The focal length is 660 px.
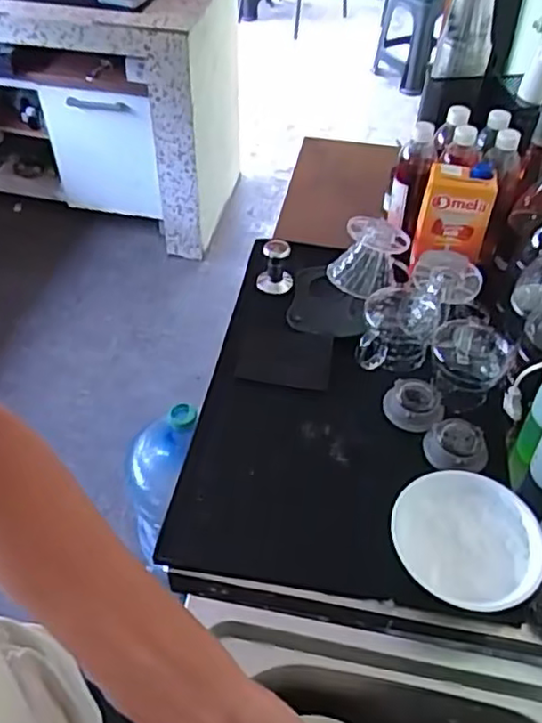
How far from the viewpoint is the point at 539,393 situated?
82.5 cm

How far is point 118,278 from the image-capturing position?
2.402 metres

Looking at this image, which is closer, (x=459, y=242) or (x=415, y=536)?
(x=415, y=536)

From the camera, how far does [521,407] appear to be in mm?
863

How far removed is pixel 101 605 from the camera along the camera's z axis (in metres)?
0.402

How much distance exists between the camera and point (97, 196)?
8.146 ft

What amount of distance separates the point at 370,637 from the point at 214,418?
0.337 m

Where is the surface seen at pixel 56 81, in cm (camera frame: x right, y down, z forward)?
(-73.4, -95.8, 220.6)

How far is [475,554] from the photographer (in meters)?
0.717

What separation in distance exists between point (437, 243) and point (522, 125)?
250 millimetres

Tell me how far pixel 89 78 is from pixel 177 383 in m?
1.055

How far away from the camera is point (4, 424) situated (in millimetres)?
430

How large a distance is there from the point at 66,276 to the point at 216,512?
5.596 ft

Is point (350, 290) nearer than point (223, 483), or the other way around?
point (223, 483)

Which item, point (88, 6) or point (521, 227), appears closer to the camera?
point (521, 227)

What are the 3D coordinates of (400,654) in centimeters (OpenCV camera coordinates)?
(13.5, 30.6, 69.9)

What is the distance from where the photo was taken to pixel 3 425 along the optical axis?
0.429 metres

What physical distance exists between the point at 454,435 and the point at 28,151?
2283 millimetres

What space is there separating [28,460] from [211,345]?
1.737m

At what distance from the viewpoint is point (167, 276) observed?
2445 mm

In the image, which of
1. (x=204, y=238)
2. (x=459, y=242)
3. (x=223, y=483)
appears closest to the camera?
(x=223, y=483)

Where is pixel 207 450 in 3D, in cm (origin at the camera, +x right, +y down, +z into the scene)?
(-8.4, 11.8, 87.5)

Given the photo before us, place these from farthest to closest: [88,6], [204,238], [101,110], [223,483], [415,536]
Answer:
[204,238] → [101,110] → [88,6] → [223,483] → [415,536]
